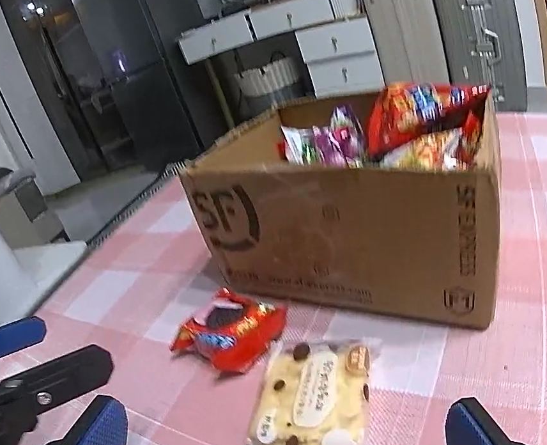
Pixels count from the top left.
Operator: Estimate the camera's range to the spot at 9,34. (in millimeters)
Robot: 2525 mm.
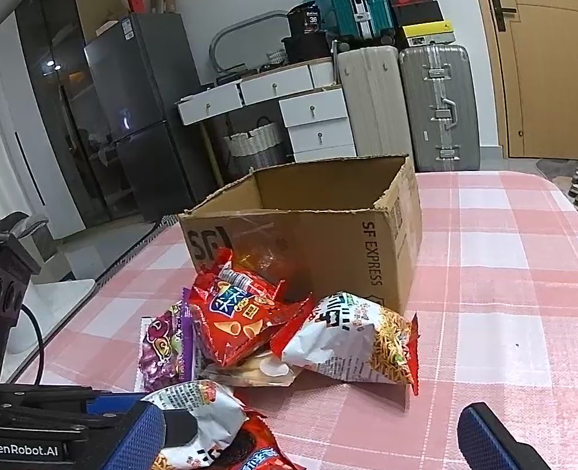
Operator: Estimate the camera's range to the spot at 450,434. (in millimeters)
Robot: 177 mm.
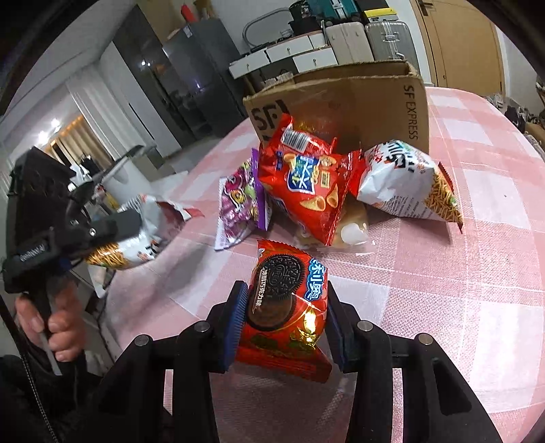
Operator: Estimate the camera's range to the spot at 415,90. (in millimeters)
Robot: 111 mm.
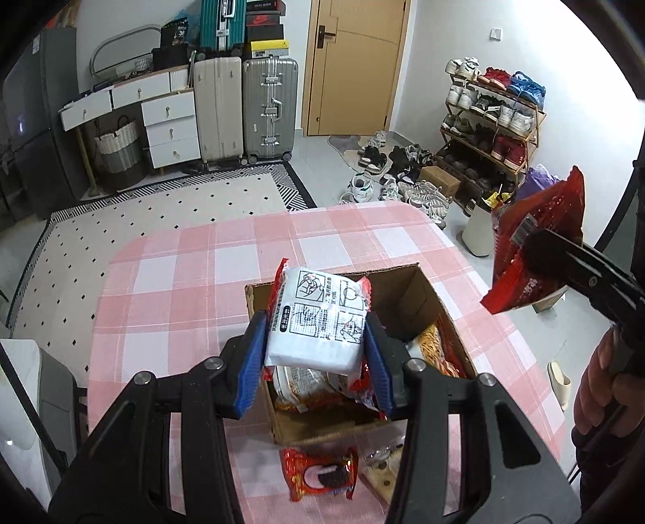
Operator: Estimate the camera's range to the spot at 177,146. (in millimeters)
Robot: 1525 mm.
